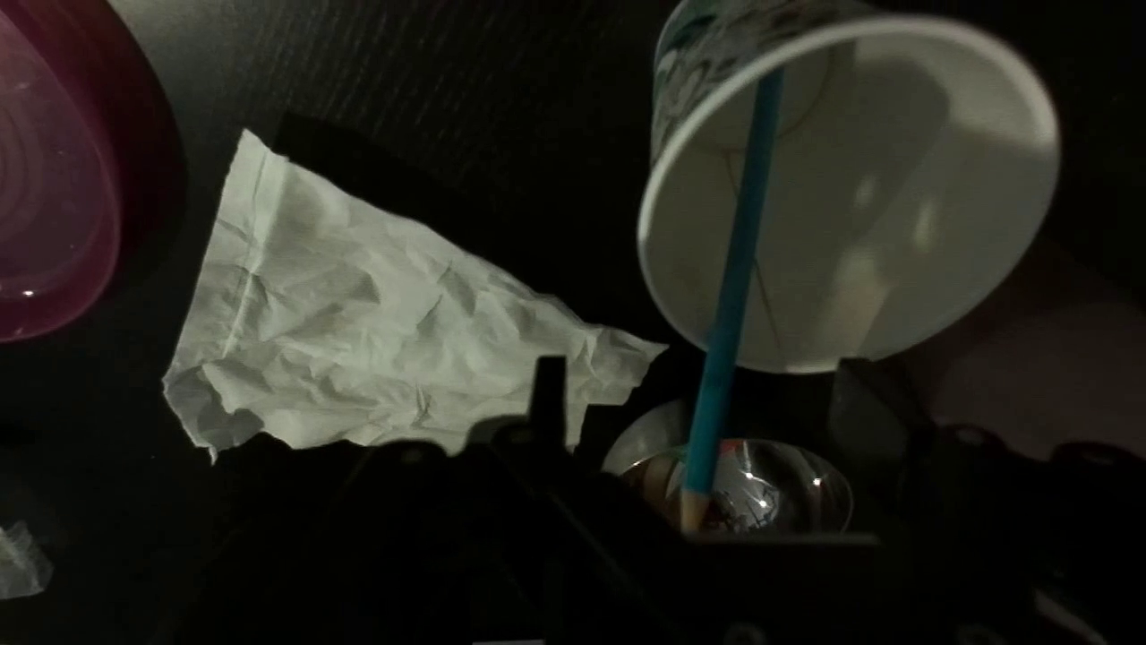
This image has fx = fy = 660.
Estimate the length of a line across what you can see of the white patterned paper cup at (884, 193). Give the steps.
Real span ≈ 8.4 cm
Edges: (651, 170), (1045, 209)
Span in the image = √((1045 - 651)² + (209 - 170)²) = 396 px
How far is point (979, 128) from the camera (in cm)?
14.7
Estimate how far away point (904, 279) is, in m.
0.166
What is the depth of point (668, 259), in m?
0.155
